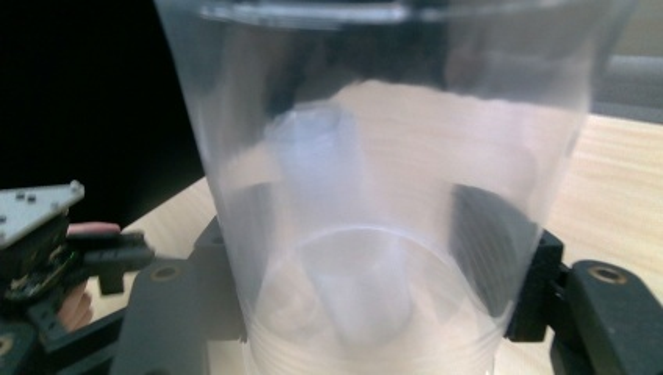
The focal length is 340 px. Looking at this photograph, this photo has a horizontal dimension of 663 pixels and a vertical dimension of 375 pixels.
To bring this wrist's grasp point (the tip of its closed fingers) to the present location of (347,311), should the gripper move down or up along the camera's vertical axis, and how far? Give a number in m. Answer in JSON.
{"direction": "down", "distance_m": 0.018}

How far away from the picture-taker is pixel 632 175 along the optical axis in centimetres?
32.1

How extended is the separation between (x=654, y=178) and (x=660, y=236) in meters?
0.073

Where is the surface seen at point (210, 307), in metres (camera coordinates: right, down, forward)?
(-0.027, 0.027, 0.077)

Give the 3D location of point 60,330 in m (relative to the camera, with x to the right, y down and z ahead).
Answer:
(-0.167, 0.088, 0.208)

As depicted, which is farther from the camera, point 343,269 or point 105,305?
point 105,305

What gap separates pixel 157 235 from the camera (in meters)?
0.463

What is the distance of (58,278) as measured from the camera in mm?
237

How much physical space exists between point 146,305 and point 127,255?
241mm

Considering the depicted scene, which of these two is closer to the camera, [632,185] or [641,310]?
[641,310]

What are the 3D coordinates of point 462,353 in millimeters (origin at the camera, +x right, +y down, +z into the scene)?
(28, 35, 71)

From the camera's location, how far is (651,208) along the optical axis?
0.289 metres

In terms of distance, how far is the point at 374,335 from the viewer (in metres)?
0.067

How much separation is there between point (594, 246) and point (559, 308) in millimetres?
264

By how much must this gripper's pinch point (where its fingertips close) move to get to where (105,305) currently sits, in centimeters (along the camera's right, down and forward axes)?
(-26.4, 12.8, 27.0)

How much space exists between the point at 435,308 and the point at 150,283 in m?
0.055

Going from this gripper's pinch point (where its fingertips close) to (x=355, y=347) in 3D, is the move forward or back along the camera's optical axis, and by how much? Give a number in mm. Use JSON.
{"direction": "back", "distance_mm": 44}

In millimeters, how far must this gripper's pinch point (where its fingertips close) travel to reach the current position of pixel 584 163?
349

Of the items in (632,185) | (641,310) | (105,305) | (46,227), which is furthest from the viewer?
(105,305)

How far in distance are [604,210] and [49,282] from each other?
1.456 ft

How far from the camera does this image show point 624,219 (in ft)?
0.947

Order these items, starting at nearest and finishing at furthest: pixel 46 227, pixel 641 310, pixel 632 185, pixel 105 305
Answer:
pixel 641 310 < pixel 46 227 < pixel 632 185 < pixel 105 305

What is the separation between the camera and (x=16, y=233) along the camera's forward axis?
0.208 metres

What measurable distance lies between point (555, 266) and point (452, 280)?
0.096ft

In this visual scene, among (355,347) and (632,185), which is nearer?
(355,347)

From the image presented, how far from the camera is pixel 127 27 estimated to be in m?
0.775

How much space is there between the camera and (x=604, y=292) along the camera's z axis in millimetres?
64
